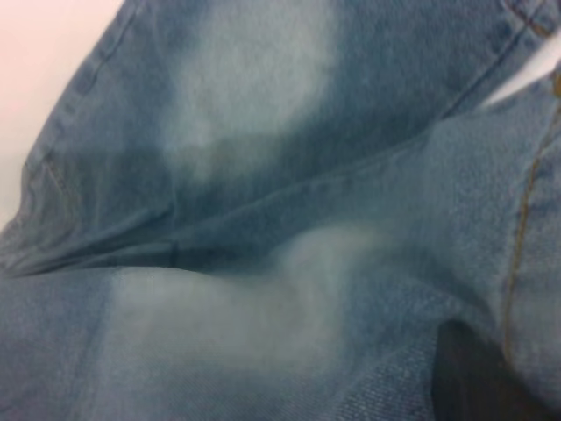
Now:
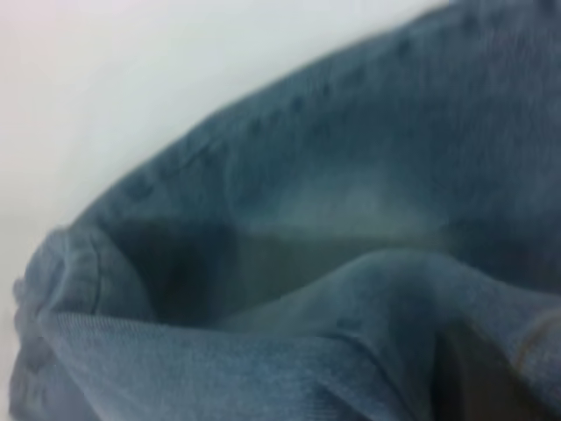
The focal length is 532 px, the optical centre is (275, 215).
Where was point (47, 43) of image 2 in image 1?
out of view
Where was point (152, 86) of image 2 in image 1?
out of view
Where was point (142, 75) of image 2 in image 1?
out of view
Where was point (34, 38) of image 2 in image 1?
out of view
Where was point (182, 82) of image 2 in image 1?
out of view
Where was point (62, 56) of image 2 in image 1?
out of view
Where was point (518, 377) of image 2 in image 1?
on the gripper
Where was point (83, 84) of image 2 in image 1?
out of view
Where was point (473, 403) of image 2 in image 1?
on the gripper
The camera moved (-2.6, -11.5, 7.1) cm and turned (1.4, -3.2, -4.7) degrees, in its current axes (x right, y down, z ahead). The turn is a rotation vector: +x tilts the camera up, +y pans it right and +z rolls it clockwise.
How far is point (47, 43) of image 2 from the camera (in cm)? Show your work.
Match in image 1: out of view, so can't triangulate
Estimated depth ≈ 43.9 cm
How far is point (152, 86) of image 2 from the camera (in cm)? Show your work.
Match in image 1: out of view, so can't triangulate
Estimated depth ≈ 36.9 cm
